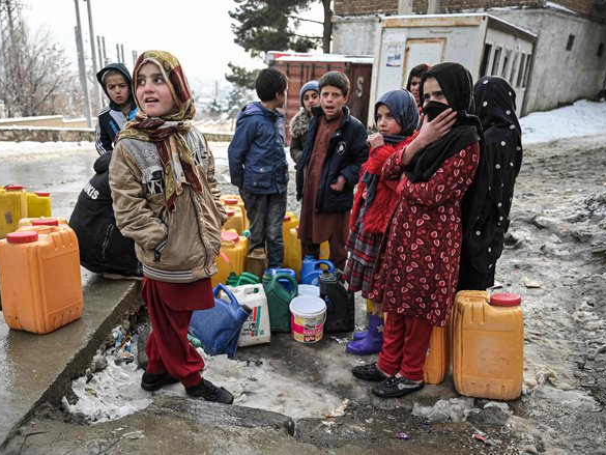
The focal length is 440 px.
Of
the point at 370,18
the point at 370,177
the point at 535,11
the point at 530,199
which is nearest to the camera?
the point at 370,177

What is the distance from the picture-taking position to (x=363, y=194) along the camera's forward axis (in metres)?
3.06

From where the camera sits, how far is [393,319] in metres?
2.71

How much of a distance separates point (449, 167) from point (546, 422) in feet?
4.77

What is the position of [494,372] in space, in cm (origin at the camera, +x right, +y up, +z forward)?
(109, -82, 253)

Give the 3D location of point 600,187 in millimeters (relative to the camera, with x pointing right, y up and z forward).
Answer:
(4439, 604, 6683)

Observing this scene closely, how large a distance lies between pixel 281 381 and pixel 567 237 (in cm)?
391

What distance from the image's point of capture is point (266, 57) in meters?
13.7

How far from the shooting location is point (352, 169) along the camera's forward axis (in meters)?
3.83

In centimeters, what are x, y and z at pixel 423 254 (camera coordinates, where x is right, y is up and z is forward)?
(66, -15, 246)

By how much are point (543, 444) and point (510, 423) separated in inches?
7.4

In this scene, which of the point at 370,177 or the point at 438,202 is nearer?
the point at 438,202

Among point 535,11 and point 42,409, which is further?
point 535,11

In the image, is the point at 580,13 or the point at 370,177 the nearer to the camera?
the point at 370,177

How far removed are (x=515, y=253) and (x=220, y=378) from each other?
146 inches

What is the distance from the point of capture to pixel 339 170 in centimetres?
385

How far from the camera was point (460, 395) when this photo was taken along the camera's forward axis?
2.63 metres

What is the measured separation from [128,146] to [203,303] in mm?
866

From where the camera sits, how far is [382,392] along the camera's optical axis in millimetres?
2678

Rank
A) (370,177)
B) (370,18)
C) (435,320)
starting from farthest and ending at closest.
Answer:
(370,18) → (370,177) → (435,320)

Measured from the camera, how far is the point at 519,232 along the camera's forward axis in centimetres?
537

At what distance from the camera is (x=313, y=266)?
3949 mm

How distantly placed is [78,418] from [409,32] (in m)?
11.1
